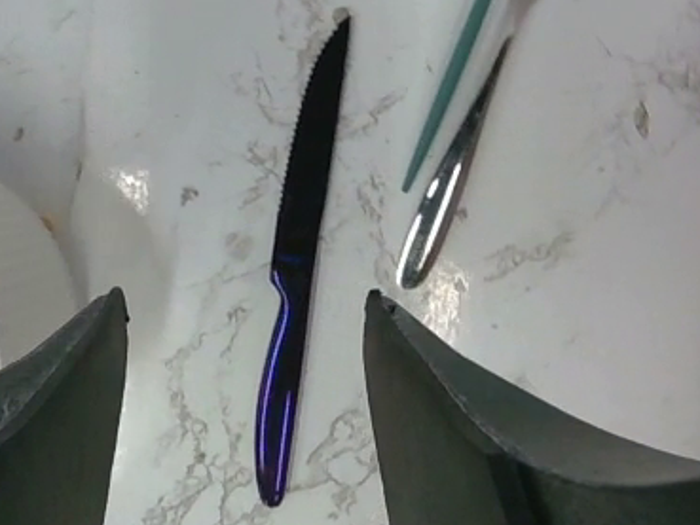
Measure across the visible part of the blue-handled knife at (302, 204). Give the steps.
Actual span ≈ 20.0 cm
Opposite edges: (261, 498), (325, 46)
Span in pixels = √((325 − 261)² + (498 − 46)²) = 457 px
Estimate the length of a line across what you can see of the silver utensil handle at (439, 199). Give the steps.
Actual span ≈ 9.8 cm
Opposite edges: (406, 288), (489, 71)
Span in pixels = √((489 − 406)² + (288 − 71)²) = 232 px
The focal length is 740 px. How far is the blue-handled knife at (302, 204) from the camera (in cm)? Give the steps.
Distance = focal length × actual span / span in pixels = 740 × 20.0 / 457 = 32.4 cm
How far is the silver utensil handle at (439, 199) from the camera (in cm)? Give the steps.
Distance = focal length × actual span / span in pixels = 740 × 9.8 / 232 = 31.3 cm
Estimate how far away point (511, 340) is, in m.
0.314
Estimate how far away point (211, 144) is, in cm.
32.9
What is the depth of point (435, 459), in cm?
9.2
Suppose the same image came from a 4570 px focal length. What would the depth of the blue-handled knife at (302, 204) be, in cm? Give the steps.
Distance = focal length × actual span / span in pixels = 4570 × 20.0 / 457 = 200.0 cm
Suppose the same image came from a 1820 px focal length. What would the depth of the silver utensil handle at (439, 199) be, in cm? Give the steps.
Distance = focal length × actual span / span in pixels = 1820 × 9.8 / 232 = 76.9 cm
